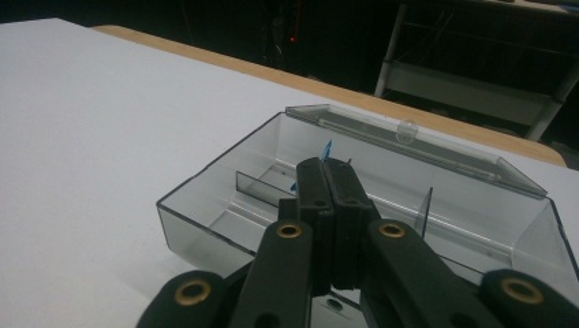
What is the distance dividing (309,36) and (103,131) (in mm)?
2011

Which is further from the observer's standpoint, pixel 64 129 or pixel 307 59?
pixel 307 59

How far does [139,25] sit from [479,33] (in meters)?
1.719

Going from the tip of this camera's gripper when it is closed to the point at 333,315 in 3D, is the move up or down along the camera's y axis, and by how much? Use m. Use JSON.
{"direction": "down", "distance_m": 0.042}

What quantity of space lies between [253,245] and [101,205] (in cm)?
10.4

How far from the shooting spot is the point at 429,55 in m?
1.810

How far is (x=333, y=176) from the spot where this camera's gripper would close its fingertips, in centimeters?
2.2

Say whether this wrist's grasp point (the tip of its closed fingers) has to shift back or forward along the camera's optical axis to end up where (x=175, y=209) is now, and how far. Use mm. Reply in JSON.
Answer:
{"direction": "forward", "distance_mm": 36}

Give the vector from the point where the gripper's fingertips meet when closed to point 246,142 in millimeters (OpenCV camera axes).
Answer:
(-36, -20, 79)

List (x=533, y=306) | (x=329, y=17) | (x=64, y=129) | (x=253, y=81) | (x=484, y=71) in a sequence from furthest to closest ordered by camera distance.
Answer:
(x=329, y=17)
(x=484, y=71)
(x=253, y=81)
(x=64, y=129)
(x=533, y=306)

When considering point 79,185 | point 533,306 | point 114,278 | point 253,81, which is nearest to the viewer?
point 533,306

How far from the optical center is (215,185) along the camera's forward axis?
0.175 metres

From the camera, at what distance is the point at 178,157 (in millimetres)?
241

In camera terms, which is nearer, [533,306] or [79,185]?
[533,306]

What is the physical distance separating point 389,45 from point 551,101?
0.787 m

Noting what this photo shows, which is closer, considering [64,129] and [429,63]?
[64,129]

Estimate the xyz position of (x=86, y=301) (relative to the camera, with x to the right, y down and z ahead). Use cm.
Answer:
(-9.7, 6.6, 14.2)

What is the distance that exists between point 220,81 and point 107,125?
154 mm

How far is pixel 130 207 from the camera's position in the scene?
193 mm

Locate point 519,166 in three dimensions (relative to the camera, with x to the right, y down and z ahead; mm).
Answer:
(227, 2, 290)

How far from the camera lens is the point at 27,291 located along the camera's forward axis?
0.468ft

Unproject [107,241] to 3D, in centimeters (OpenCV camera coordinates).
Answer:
(-10.5, 4.5, 17.0)

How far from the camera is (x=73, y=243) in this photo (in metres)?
0.166

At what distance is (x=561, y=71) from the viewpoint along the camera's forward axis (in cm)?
150.2

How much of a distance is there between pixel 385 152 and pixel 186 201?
13.7cm

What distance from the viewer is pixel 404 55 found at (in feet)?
5.990

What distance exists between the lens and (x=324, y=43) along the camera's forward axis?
1.995 m
